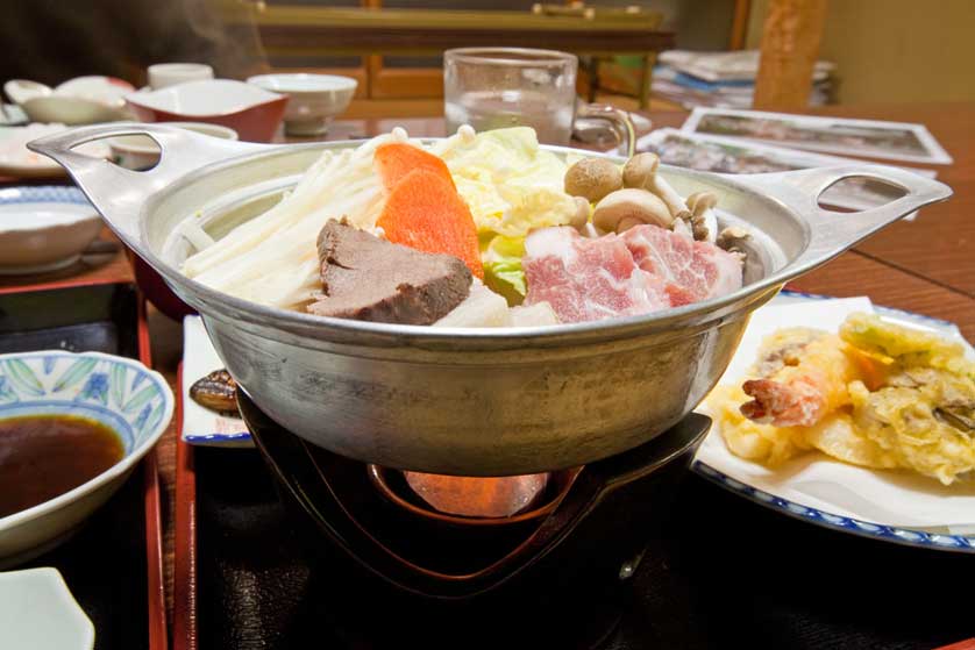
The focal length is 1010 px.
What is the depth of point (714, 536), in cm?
33.7
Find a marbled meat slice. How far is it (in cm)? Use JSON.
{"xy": [624, 272], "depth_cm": 29.9}
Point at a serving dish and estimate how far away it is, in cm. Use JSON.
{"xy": [450, 369], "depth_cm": 23.3}
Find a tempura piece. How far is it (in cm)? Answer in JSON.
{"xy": [799, 378], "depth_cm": 35.8}
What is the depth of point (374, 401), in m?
0.243
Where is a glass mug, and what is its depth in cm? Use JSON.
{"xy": [520, 94], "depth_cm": 56.7}
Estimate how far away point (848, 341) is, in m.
0.375
